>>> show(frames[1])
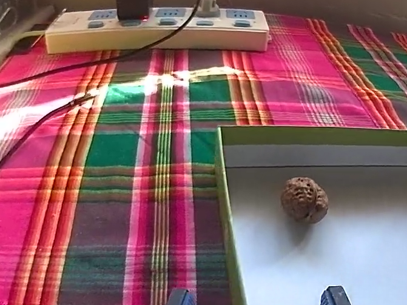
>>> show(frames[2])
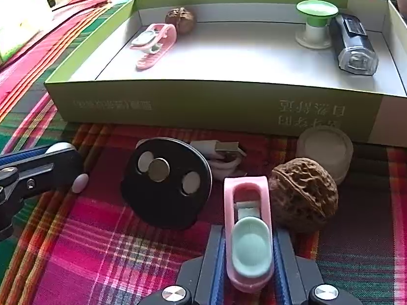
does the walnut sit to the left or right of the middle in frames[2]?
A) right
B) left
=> A) right
